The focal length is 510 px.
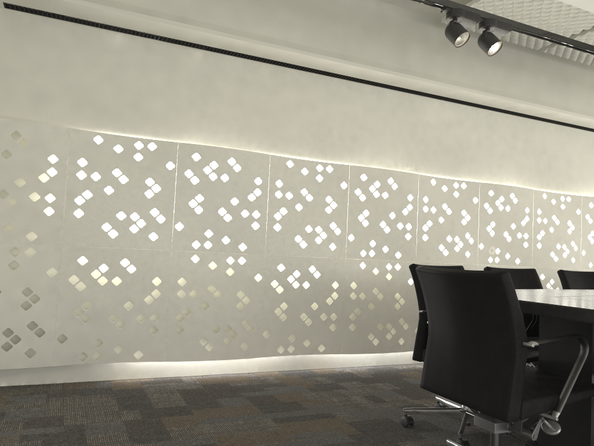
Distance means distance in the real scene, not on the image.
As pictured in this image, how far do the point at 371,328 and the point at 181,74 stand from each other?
211 centimetres

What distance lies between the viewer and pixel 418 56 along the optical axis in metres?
3.95

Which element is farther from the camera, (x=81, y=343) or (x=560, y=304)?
(x=81, y=343)

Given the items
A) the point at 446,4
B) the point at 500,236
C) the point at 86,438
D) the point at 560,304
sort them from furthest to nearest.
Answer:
the point at 500,236
the point at 446,4
the point at 86,438
the point at 560,304

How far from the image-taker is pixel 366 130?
3.73 m

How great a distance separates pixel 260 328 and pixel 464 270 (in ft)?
6.13

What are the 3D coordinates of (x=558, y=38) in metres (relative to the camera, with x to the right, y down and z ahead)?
(1.50, -1.06, 2.95)

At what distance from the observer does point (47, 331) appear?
109 inches

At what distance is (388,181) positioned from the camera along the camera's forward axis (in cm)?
379

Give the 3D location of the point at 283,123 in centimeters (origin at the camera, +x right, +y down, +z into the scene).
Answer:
(-9, -67, 345)

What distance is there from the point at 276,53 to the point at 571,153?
2.98 meters

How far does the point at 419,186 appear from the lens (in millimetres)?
3831

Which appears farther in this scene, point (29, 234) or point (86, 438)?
point (29, 234)

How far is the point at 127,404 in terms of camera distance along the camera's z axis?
252 cm

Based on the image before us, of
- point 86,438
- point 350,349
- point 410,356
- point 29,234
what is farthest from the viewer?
point 410,356

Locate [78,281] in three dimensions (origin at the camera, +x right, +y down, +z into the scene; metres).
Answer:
(-1.23, 0.33, 2.90)

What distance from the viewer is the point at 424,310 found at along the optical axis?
7.60 ft

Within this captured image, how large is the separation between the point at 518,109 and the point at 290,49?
2073 millimetres

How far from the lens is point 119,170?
9.87ft

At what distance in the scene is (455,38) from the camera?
8.56 ft

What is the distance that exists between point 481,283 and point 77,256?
7.14 feet

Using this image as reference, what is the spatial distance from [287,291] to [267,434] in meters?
1.24

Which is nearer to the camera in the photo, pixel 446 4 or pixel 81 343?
pixel 446 4
